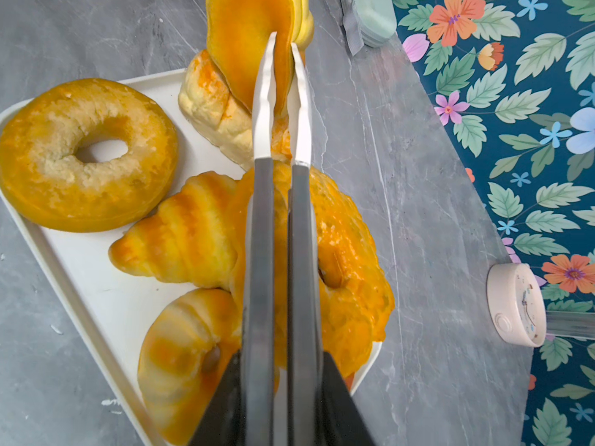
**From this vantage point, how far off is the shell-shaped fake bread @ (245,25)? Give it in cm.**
15.4 cm

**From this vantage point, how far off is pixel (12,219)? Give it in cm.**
15.7 cm

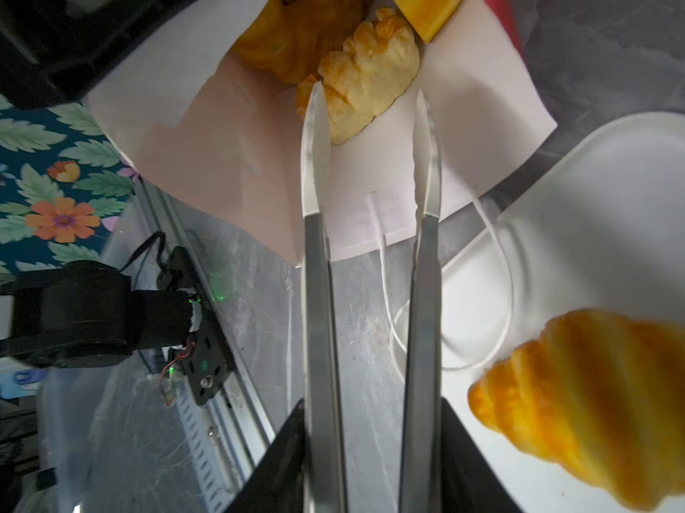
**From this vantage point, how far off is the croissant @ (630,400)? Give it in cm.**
11.1 cm

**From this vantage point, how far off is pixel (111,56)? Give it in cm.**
10.6 cm

